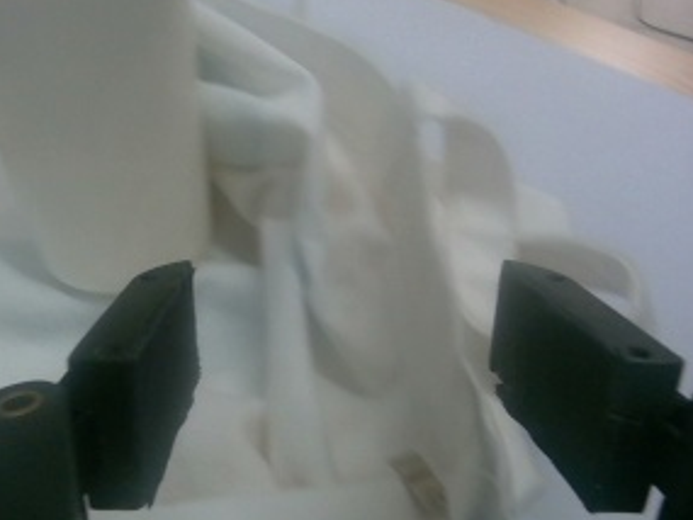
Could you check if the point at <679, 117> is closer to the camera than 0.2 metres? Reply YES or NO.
NO
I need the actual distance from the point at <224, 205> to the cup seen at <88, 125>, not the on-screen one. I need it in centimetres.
7.8 centimetres
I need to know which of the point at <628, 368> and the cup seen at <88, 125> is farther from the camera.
The cup seen at <88, 125>
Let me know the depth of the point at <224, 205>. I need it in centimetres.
21.7 centimetres
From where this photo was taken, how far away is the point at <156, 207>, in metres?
0.173 metres
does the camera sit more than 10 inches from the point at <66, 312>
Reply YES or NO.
NO
